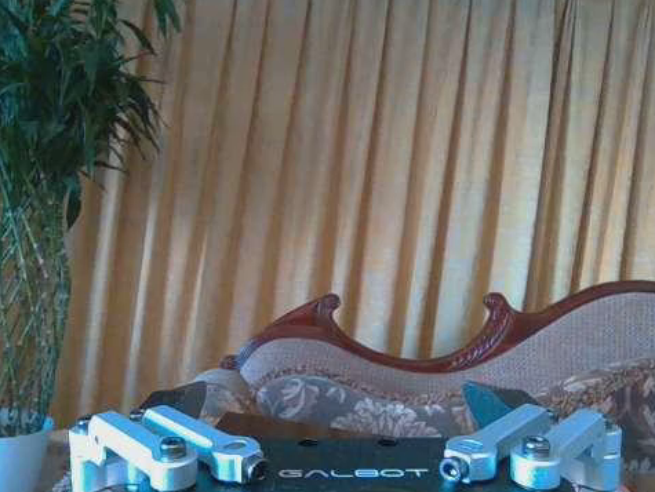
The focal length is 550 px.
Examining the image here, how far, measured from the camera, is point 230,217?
7.939 feet

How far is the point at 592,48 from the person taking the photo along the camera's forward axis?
2.42 m

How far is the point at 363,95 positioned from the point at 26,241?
147.5cm

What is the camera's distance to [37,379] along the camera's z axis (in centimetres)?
181.3

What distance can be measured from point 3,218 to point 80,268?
72.4 cm

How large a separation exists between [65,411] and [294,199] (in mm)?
1395

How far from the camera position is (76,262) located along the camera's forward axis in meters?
2.40

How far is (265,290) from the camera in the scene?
2.41 m

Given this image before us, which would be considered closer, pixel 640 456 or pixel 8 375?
pixel 640 456

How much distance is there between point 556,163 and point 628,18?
705 mm

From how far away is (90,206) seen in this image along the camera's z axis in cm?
242.3

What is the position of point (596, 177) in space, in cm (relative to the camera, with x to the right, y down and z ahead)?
(117.4, -30.0, 242.2)

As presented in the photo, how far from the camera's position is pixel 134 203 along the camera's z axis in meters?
2.43

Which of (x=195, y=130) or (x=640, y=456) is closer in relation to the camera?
(x=640, y=456)

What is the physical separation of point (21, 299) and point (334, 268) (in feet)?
4.04

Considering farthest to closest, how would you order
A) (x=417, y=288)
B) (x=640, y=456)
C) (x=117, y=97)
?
(x=417, y=288), (x=117, y=97), (x=640, y=456)

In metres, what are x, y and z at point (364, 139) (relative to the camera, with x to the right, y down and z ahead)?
(0.161, -0.464, 2.412)

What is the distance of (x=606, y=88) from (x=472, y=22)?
651mm

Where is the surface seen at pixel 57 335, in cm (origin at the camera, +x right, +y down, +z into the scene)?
(-93.0, 30.8, 182.1)

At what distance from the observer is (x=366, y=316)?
2.39m

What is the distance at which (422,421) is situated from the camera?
1.59 m

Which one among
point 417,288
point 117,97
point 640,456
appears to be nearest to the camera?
point 640,456

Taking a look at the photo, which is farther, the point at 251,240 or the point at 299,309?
the point at 251,240
